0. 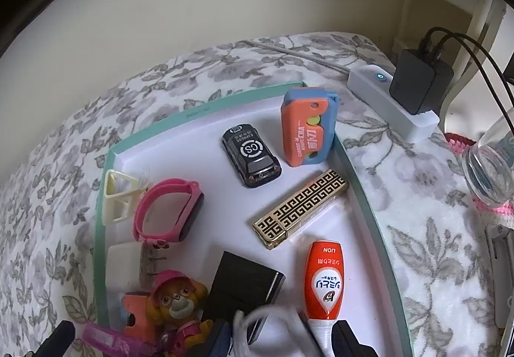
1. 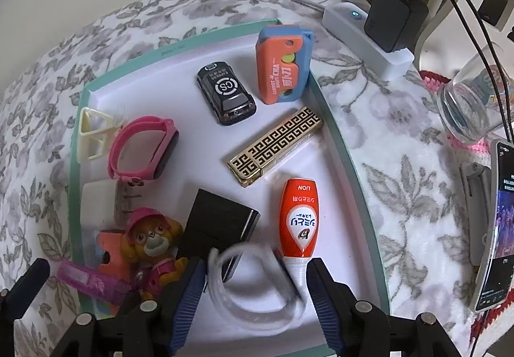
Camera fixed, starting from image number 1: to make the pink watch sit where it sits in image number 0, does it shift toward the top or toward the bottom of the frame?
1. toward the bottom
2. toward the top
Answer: 1
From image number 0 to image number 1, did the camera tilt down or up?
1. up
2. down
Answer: 2
